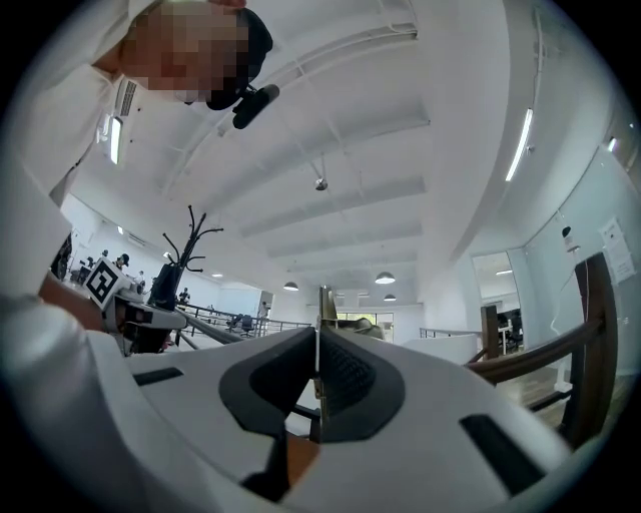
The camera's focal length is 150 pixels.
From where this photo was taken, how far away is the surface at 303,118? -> 1.86 m
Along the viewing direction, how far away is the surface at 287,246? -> 5.66 m
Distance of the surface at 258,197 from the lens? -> 3.53 m
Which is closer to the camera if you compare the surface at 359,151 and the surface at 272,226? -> The surface at 359,151
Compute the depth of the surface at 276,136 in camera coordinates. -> 2.13 m
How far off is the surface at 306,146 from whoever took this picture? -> 2.31 m
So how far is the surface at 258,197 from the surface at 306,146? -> 1.85 m
